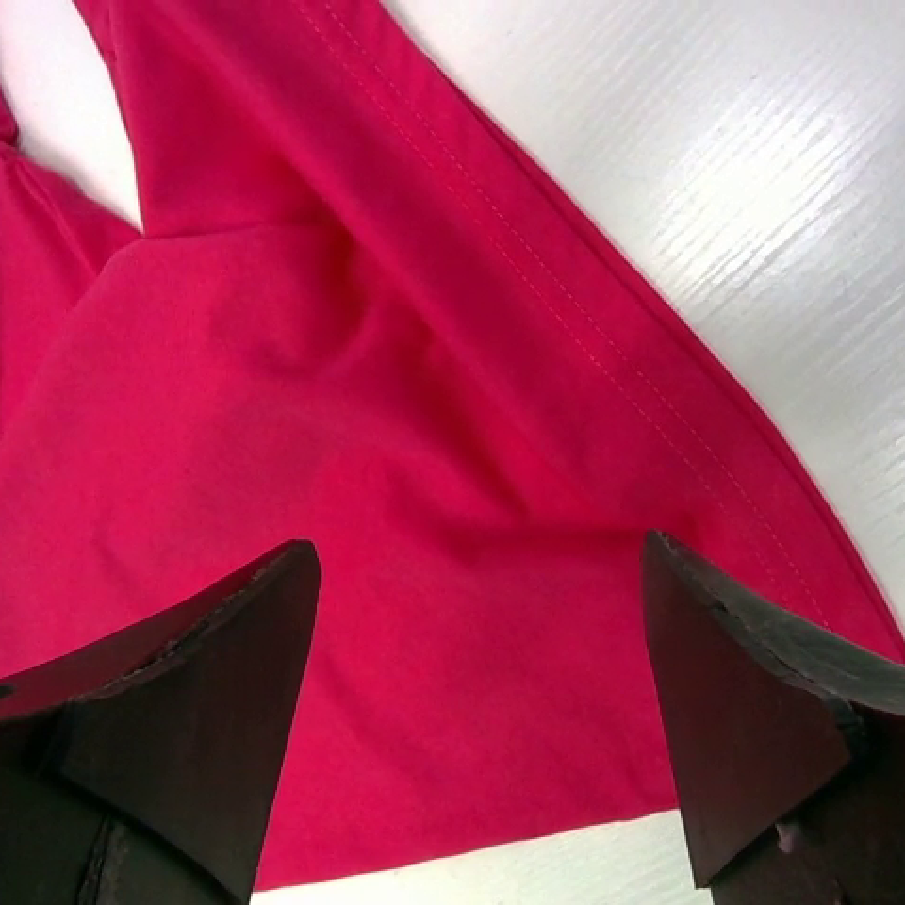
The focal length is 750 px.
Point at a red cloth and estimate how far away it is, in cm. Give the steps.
Location: (368, 344)
Edges: (401, 34), (401, 862)
Apparent span = 862 − 34 = 828 px
Real span ≈ 28.0 cm
Distance from the camera = focal length × real span ÷ apparent span = 750 × 28.0 ÷ 828 = 25.4 cm
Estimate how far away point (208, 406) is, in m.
0.25
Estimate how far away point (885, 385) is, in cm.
19.4
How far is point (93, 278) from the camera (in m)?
0.26
